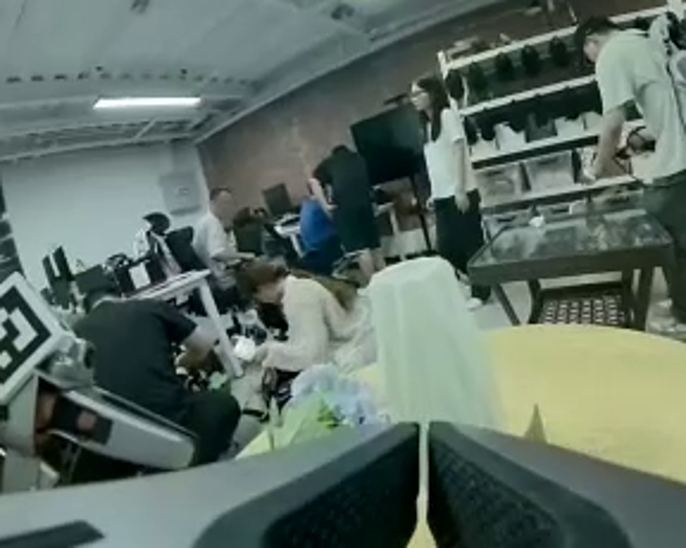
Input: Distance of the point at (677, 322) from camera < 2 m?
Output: yes
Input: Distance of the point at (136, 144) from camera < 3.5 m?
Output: no
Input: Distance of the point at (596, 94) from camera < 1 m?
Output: no
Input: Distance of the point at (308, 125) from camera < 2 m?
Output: no
